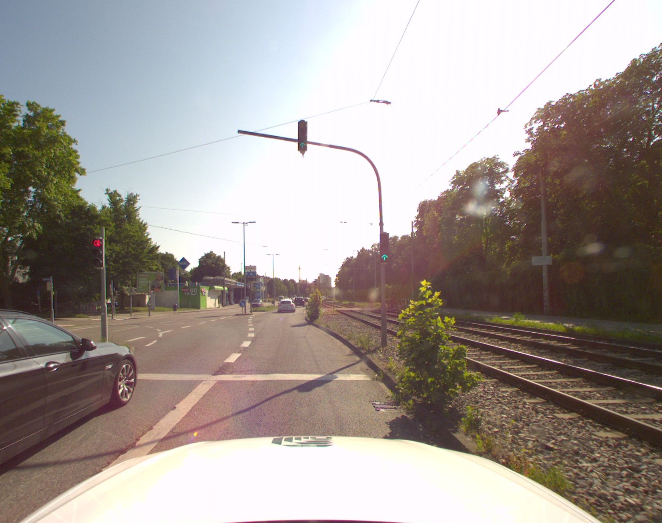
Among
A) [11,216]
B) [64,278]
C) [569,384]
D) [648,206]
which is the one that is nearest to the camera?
[569,384]

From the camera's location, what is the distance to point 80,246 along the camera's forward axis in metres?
42.8

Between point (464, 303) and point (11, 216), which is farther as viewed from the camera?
point (11, 216)

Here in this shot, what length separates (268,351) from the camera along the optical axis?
1045cm

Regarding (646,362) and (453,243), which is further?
(453,243)

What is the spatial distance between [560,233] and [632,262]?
7.42 meters

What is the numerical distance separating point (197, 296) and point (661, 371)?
58416 mm

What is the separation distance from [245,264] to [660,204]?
2825 centimetres

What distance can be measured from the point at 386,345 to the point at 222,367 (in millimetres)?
4822

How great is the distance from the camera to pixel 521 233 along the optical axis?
34.5 m

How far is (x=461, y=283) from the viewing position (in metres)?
34.3

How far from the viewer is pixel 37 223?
130ft

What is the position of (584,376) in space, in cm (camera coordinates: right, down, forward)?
(444, 203, 685)

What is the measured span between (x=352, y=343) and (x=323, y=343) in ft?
4.33

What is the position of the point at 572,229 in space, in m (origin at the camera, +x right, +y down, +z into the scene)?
(14.09, -1.73, 23.66)

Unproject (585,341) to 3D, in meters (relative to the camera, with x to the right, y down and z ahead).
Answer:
(7.81, 2.49, 12.12)

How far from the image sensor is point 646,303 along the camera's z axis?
16339 mm

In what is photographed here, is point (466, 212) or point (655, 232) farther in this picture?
point (466, 212)

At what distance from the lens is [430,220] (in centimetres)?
4139

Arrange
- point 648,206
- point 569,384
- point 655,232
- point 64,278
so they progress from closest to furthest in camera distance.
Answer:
point 569,384 → point 648,206 → point 655,232 → point 64,278

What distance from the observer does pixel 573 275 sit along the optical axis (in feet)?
66.0

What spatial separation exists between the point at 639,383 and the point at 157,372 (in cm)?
882

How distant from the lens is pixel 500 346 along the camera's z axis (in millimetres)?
11233
